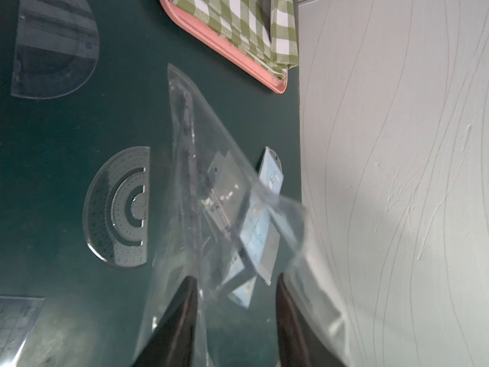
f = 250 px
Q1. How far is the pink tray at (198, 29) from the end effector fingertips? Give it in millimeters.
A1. 252 millimeters.

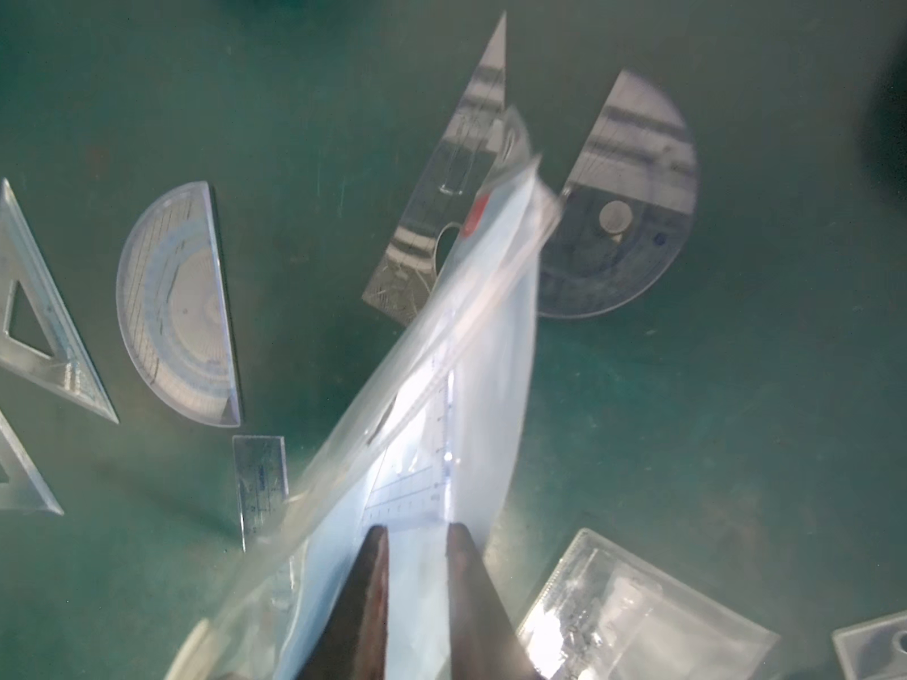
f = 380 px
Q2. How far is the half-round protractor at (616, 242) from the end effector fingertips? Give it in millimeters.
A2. 127 millimeters.

